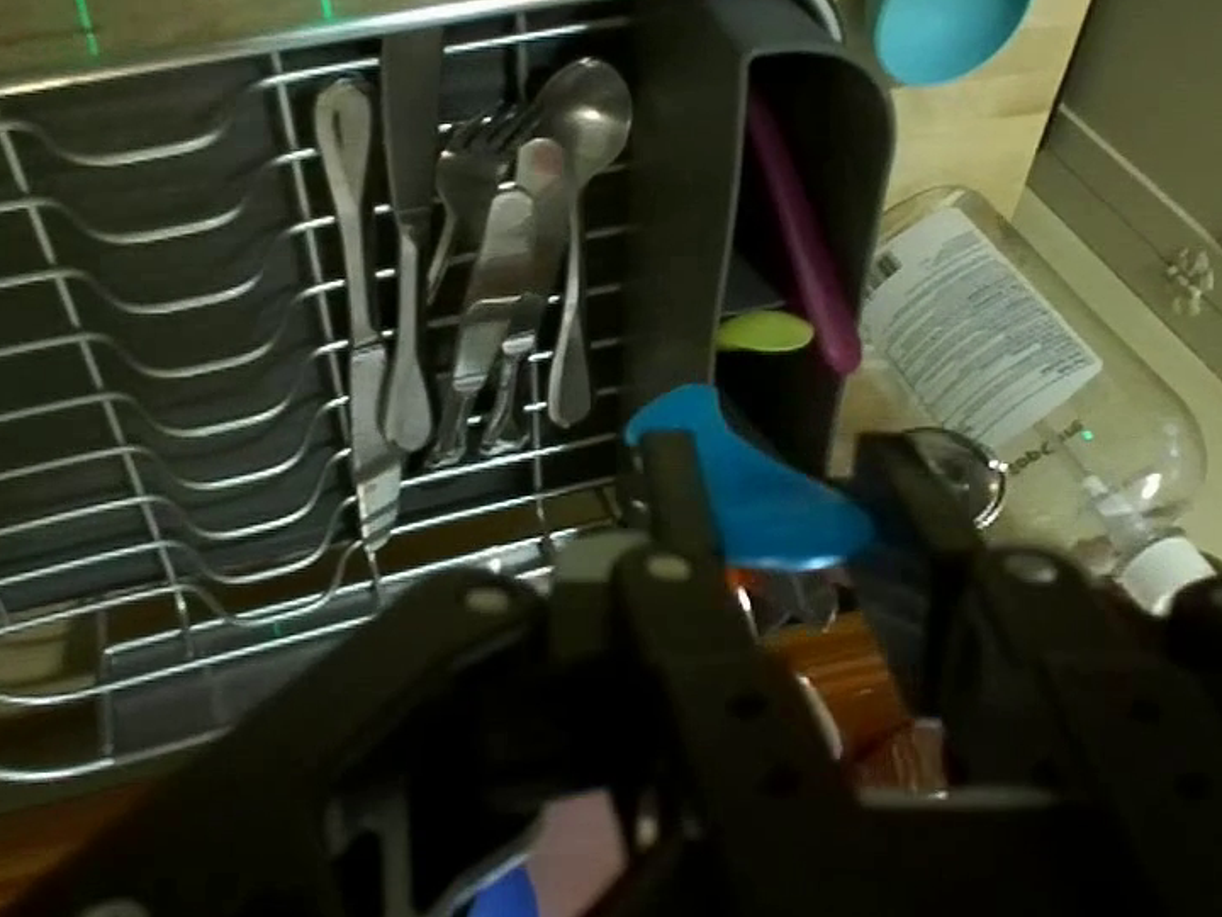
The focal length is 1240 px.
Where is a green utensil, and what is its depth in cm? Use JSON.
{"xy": [764, 330], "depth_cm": 41.9}
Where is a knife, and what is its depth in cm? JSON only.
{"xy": [409, 67], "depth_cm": 42.4}
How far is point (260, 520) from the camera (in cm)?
52.1
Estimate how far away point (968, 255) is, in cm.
57.4
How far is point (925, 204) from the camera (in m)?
0.607
